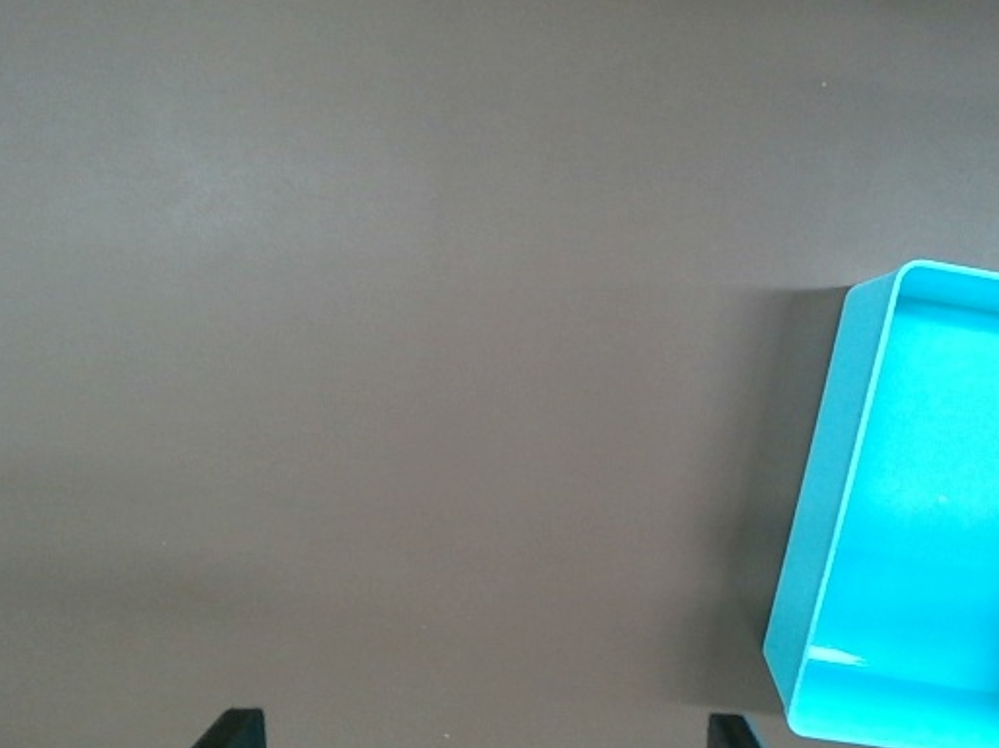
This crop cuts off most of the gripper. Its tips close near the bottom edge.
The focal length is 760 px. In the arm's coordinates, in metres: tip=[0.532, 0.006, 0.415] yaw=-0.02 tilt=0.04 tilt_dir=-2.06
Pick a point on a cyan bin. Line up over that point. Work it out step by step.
Cyan bin: pixel (801, 570)
Where the gripper would land: (533, 452)
Error right in the picture ≈ 0.190 m
Error up in the picture ≈ -0.078 m
Picture right, in the arm's axes = (cos(yaw), sin(yaw)) = (cos(-0.02), sin(-0.02)) = (1.000, -0.020)
Picture up, in the arm's axes = (-sin(yaw), cos(yaw)) = (0.020, 1.000)
Move = error right × picture right + error up × picture up = 0.190 × (1.000, -0.020) + (-0.078) × (0.020, 1.000) = (0.188, -0.082) m
Target = tip + move = (0.532, 0.006) + (0.188, -0.082) = (0.720, -0.076) m
Distance to move = √(0.188² + (-0.082)²) = 0.205 m
Already lined up (within 0.02 m)? 0.205 ≥ 0.02, so no
